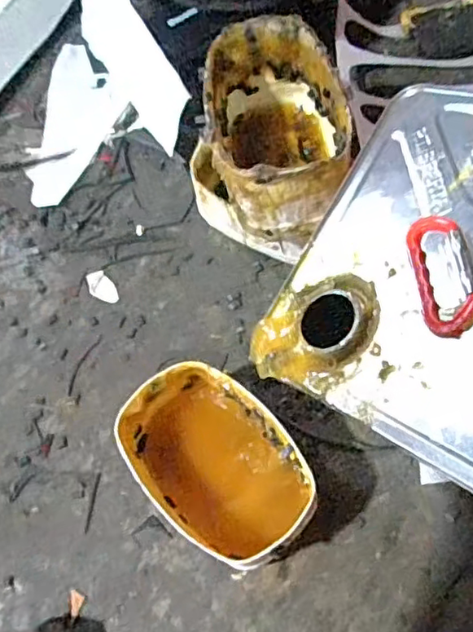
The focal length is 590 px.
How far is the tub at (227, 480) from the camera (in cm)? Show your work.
Edge pixels: (140, 385), (294, 541)
Actual span: about 21.4 cm
Span in pixels = sqrt((294 - 140)^2 + (541 - 385)^2) = 219 px
Distance from the camera = focal length * actual span / span in pixels = 590 * 21.4 / 219 = 57.7 cm
